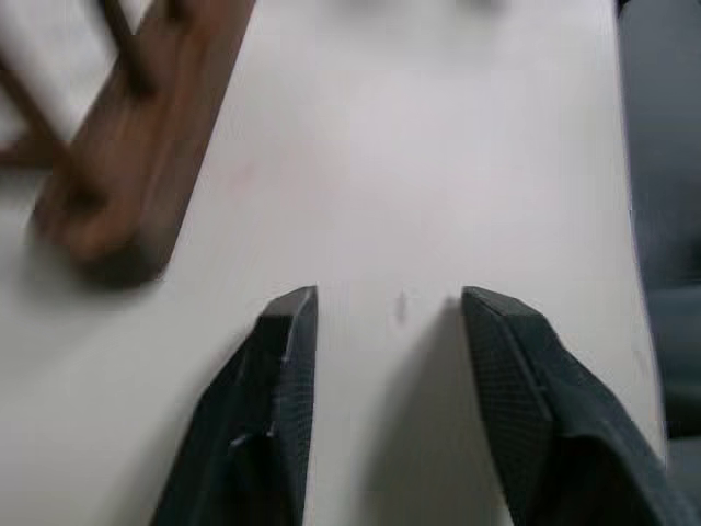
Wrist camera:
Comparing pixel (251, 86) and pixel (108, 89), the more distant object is pixel (251, 86).
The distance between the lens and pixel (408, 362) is 0.100 m.
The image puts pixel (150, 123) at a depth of 0.114 m.
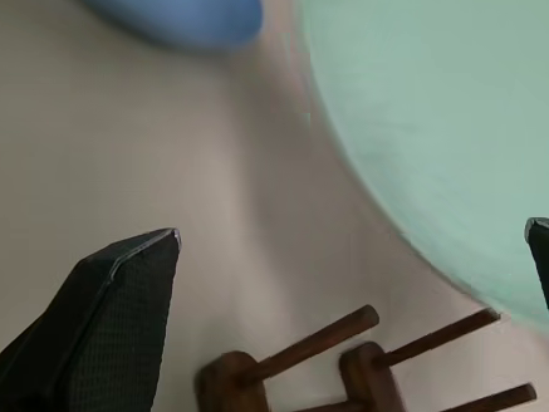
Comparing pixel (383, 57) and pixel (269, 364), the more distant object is pixel (269, 364).
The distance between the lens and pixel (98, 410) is 0.066 m.
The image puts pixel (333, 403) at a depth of 0.242 m.
